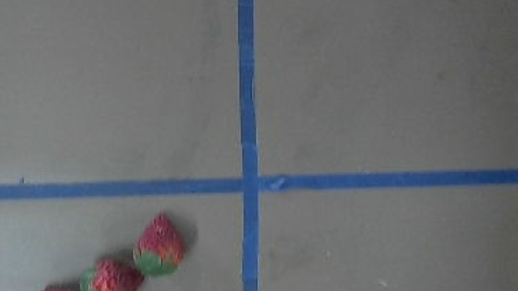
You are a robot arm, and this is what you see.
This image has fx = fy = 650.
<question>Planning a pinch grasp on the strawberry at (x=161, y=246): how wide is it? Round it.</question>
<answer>3 cm or so.</answer>
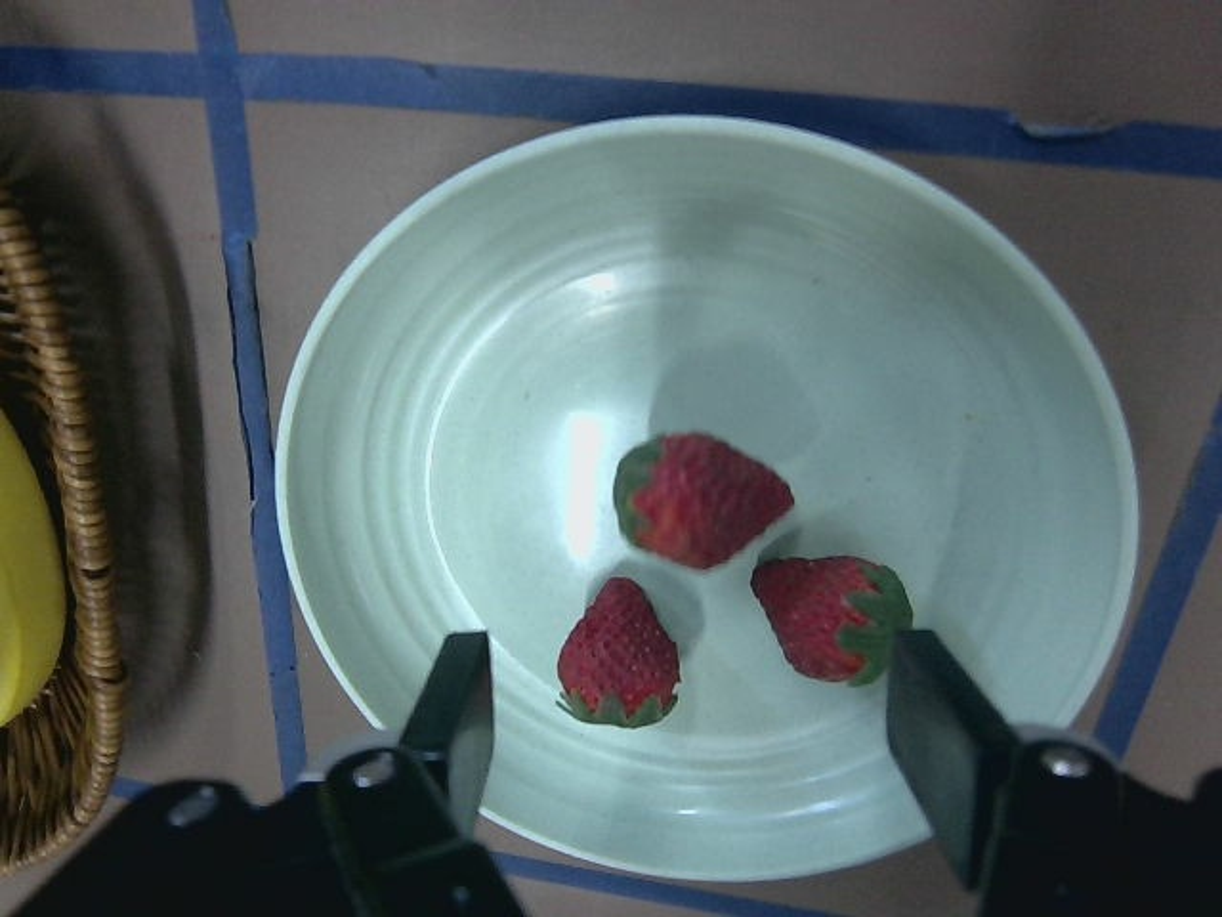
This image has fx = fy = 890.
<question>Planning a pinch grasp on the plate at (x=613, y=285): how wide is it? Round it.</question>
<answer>19 cm or so.</answer>
